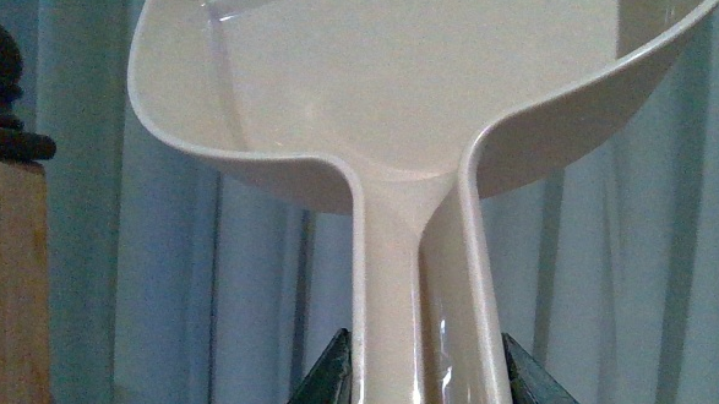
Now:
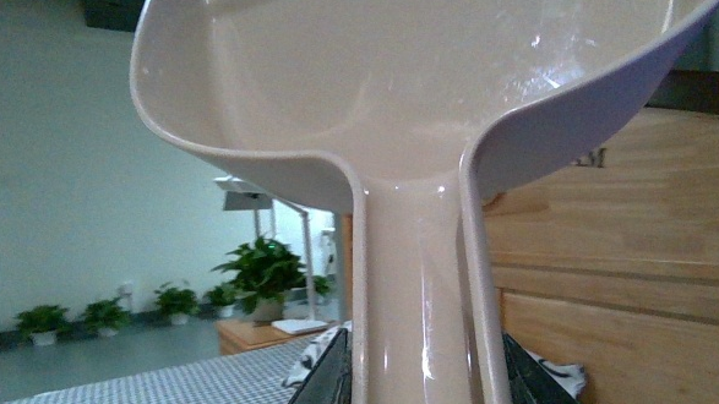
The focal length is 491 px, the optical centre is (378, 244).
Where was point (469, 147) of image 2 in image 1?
moved
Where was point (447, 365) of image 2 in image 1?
moved
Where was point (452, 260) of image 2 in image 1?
moved
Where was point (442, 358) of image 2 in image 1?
moved
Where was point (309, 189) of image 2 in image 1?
moved
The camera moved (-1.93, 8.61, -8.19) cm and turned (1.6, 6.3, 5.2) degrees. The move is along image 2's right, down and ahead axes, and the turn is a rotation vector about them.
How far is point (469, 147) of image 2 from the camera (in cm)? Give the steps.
In image 1: it moved, so can't triangulate
Depth ≈ 10.6 cm
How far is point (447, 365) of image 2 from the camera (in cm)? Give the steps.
In image 1: it moved, so can't triangulate
Depth ≈ 9.3 cm
